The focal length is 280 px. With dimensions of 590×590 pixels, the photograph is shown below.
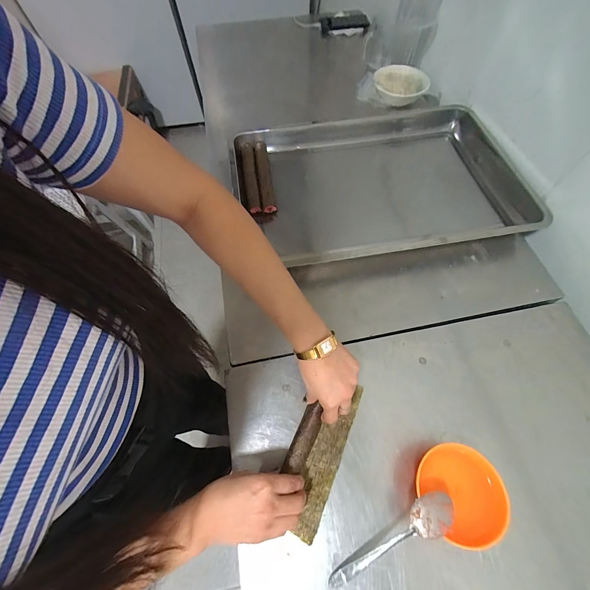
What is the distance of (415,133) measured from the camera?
68.1cm

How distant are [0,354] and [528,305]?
653mm

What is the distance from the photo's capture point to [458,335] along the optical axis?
47.1 cm

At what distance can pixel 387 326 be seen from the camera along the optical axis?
48.3cm

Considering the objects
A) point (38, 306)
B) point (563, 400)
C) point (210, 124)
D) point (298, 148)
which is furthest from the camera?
point (210, 124)

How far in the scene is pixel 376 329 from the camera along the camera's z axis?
0.48m

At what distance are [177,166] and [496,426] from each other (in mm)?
529

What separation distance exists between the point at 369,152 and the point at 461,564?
2.488 feet

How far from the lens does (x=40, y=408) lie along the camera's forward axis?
0.15m

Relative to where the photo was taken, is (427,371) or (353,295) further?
(353,295)

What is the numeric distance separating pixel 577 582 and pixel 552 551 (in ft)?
0.11

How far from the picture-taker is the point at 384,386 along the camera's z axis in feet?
1.45

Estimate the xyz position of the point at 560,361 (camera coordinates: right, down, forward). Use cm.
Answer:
(42.2, 10.6, 45.1)

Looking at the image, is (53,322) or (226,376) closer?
(53,322)

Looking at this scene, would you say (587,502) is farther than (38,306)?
Yes

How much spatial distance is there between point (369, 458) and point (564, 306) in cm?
42.8

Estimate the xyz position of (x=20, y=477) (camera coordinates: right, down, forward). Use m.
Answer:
(-0.137, 0.091, 0.142)

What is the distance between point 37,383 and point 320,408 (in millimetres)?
325

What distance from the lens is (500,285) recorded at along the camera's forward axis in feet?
1.70

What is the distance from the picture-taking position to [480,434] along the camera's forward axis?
40.8cm

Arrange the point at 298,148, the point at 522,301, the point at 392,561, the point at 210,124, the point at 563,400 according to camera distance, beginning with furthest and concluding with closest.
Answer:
the point at 210,124 > the point at 298,148 > the point at 522,301 > the point at 563,400 > the point at 392,561

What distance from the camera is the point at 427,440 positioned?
0.41 metres

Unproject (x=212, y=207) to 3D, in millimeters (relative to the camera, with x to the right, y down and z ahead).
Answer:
(-88, -93, 301)
